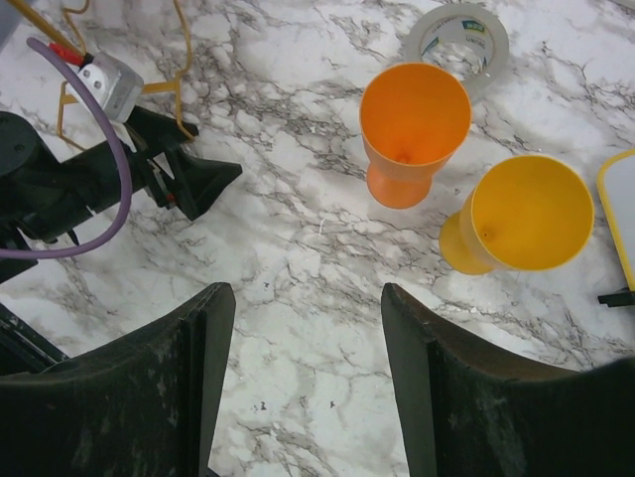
Left/right offset of the tape roll with respect to the end effector, in centimeters?
Answer: 16.8 centimeters right
How far is it, along the gripper's heading, from the fingertips to the tape roll, in centimeters?
Answer: approx. 38.6 centimeters
